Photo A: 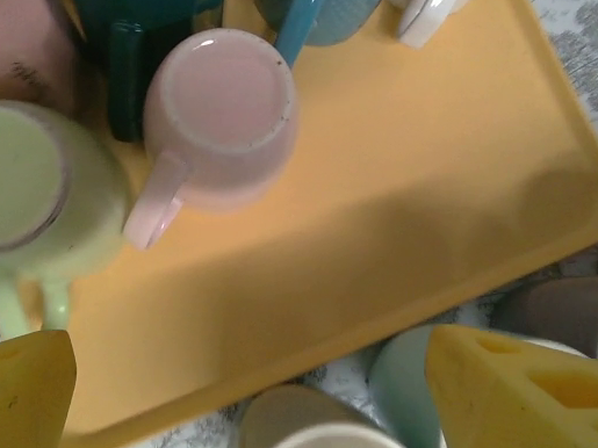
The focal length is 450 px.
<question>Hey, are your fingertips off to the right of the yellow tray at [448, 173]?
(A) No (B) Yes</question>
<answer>A</answer>
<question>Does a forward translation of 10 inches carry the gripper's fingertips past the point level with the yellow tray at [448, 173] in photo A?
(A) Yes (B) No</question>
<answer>A</answer>
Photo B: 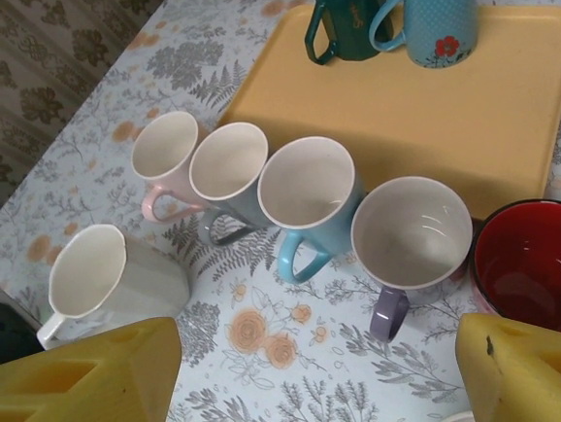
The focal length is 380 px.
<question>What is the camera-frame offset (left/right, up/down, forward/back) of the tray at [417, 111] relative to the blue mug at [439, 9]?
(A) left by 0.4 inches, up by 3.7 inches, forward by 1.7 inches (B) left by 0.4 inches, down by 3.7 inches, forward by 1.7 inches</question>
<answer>B</answer>
